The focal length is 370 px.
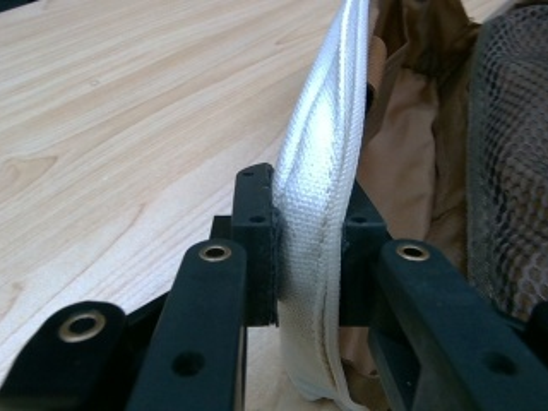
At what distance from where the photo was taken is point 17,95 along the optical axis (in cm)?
23.3

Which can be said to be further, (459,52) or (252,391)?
(459,52)

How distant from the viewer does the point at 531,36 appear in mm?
170

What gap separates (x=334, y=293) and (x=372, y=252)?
0.042ft

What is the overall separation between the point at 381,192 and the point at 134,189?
128 millimetres

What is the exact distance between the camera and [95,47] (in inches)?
10.55

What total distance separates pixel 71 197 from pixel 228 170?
83mm

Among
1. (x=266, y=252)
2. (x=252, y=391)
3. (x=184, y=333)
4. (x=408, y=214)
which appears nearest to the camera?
(x=184, y=333)

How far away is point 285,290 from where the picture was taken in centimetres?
9.5

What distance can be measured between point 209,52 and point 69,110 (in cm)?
10.5

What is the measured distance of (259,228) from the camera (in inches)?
3.30

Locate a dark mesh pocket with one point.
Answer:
(545, 163)

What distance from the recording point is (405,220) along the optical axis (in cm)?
18.5

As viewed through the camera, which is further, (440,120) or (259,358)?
(440,120)

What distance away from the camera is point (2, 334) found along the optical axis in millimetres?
148

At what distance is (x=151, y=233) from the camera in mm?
179

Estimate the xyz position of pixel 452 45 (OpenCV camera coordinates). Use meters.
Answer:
(0.107, -0.096, 0.223)

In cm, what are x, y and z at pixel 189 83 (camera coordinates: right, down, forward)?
(-5.7, -8.2, 24.8)
